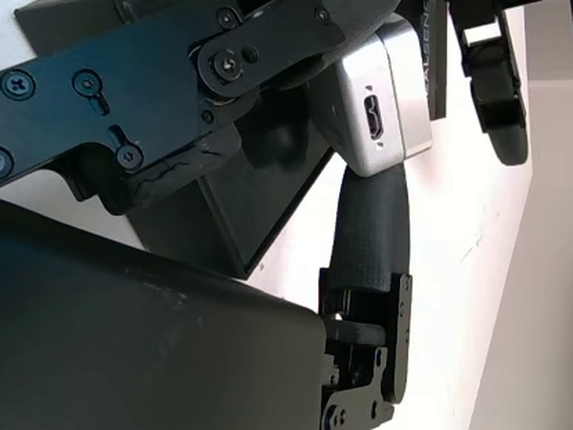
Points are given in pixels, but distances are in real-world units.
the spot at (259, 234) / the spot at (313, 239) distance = 11.2 centimeters
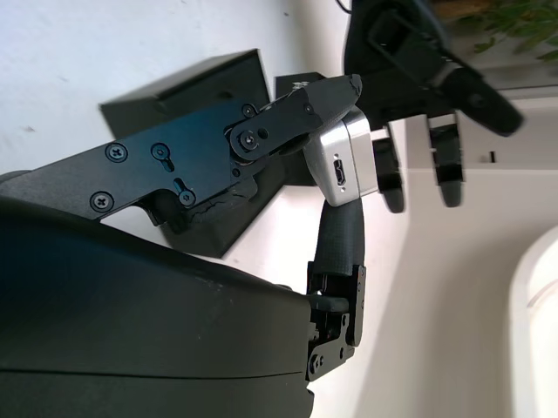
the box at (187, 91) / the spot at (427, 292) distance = 83.4 centimeters
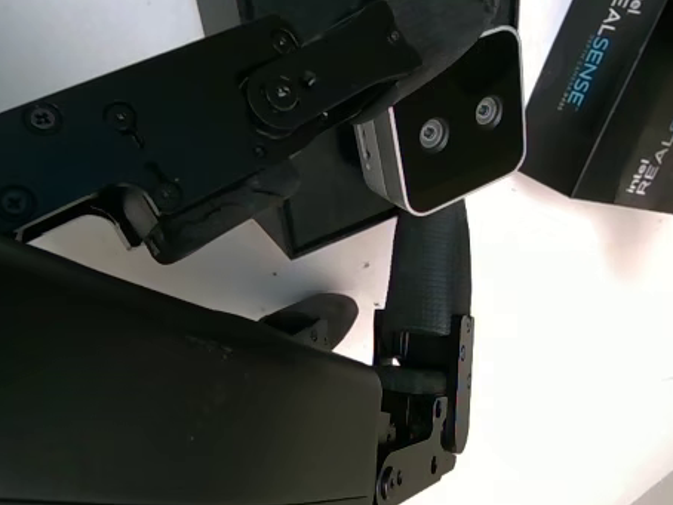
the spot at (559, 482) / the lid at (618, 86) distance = 37.5 centimeters
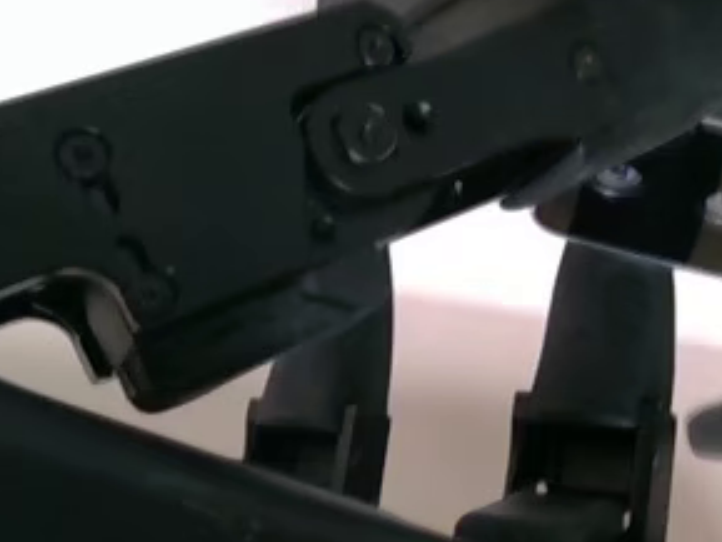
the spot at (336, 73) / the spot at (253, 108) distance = 0.9 centimeters
